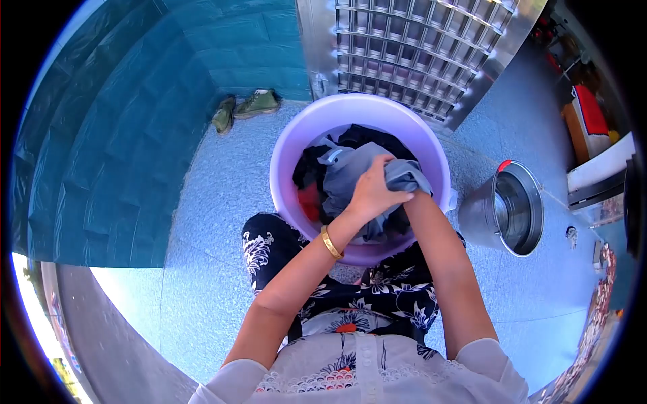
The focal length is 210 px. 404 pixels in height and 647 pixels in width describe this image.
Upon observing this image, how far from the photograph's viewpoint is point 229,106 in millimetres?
811

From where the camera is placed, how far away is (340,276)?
0.721 meters

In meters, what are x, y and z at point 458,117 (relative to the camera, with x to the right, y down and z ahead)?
(0.542, -0.361, 0.655)

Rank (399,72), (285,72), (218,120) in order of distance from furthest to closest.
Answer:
(218,120) > (285,72) > (399,72)

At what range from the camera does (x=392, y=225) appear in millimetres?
681

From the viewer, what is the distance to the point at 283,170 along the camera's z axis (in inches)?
24.94

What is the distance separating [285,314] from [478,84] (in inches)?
32.56

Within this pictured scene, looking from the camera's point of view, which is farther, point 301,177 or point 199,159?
point 199,159

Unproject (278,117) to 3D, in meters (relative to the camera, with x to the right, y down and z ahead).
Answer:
(-0.217, -0.407, 0.879)

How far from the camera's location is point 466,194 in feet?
2.450

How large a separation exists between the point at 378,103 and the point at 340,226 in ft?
1.710

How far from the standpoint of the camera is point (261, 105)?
0.833 meters

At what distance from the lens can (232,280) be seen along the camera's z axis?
74.1cm

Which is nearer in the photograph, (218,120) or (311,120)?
(311,120)

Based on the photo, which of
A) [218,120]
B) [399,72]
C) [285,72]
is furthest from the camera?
[218,120]

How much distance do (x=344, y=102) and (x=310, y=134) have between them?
6.66 inches

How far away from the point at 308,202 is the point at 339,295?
1.259ft

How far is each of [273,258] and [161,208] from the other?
74.8 cm

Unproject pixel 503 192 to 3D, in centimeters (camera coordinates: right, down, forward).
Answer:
(67.3, -4.9, 56.6)

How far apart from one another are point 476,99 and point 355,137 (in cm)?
49.8

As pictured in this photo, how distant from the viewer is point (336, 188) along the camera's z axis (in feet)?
2.274

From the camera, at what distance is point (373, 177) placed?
0.328 metres
